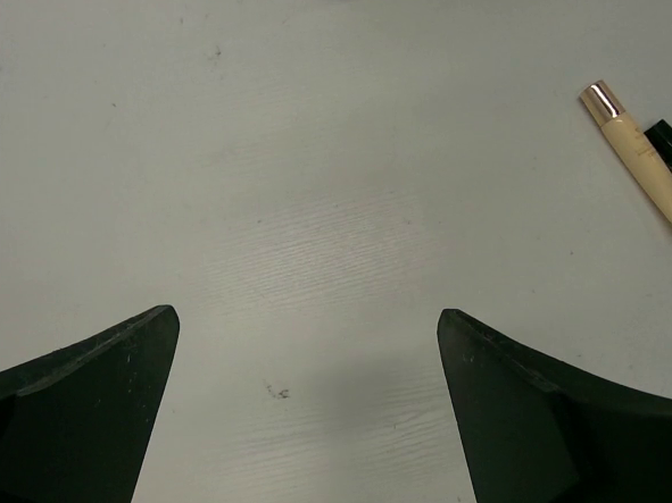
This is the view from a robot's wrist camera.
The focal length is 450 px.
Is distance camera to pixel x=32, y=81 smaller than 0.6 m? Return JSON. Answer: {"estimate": true}
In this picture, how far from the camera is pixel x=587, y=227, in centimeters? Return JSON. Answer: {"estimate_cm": 32.3}
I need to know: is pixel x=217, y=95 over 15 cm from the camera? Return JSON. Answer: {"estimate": true}
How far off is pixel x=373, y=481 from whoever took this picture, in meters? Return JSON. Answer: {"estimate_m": 0.308}
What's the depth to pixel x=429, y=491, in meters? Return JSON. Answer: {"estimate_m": 0.305}
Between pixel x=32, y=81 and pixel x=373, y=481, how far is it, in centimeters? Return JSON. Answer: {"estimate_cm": 42.1}
